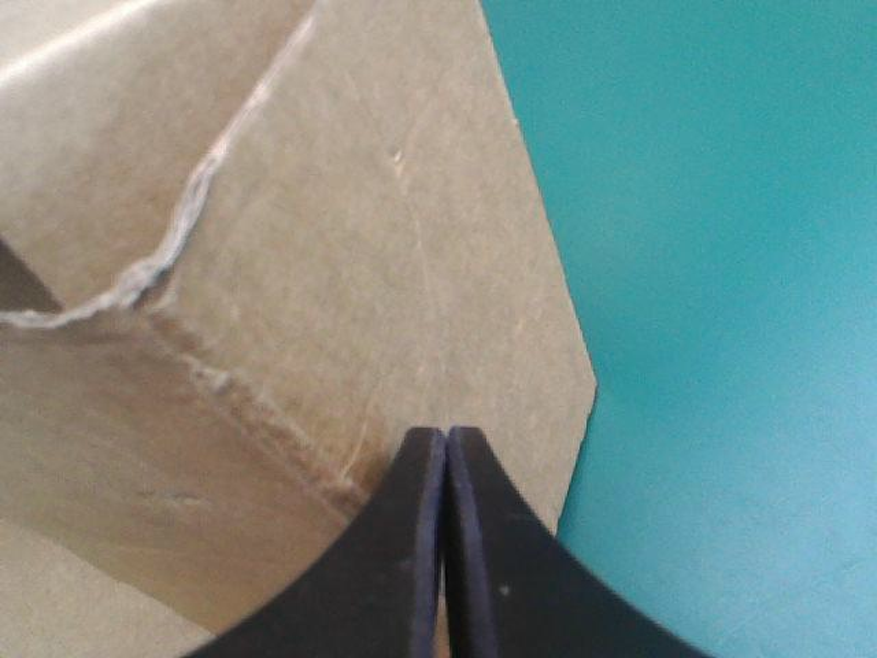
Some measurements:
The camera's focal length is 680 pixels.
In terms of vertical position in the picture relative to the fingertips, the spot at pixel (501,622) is further down.
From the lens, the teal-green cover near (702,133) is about 11 inches away.
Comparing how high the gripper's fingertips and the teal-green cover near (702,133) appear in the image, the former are lower.
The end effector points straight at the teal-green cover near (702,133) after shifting 4 inches right and 1 inch up.
